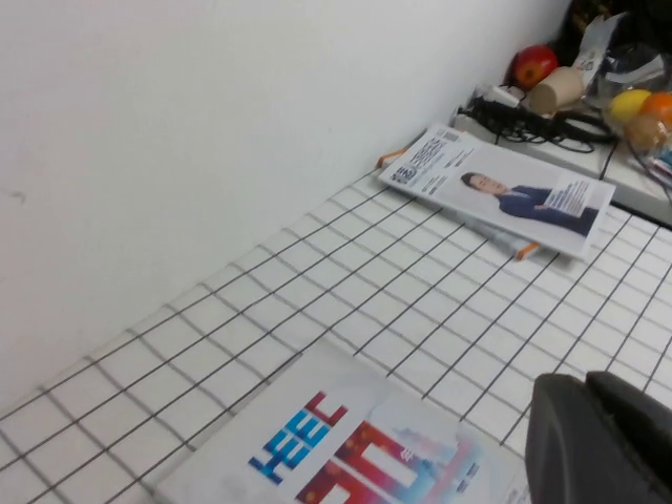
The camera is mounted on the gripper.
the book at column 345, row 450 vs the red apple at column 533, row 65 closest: The book
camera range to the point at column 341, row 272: 30.1 in
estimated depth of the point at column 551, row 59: 47.5 in
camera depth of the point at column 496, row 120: 44.5 in
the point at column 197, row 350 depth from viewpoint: 25.0 in
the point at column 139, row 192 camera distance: 21.8 in
